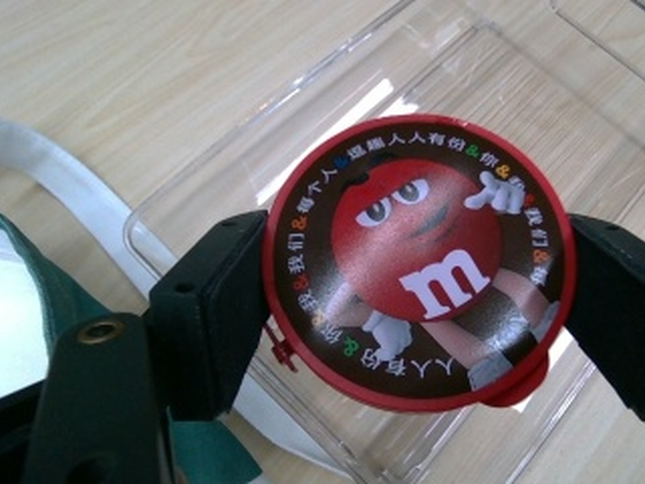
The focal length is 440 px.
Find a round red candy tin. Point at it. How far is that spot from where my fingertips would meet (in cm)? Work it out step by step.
Where the fingertips would meet: pixel (422, 271), depth ~ 11.4 cm
Round red candy tin: pixel (418, 247), depth ~ 8.8 cm
Forward = object depth - fingertip depth = 8.8 - 11.4 = -2.6 cm
Right of the fingertips ~ -0.3 cm
Down from the fingertips ~ -0.6 cm
Straight-line distance = sqrt(forward**2 + right**2 + down**2) = sqrt((-2.6)**2 + (-0.3)**2 + (-0.6)**2) = 2.7 cm
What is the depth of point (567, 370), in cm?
23.2
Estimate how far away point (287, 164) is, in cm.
25.3
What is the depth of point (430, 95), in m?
0.275
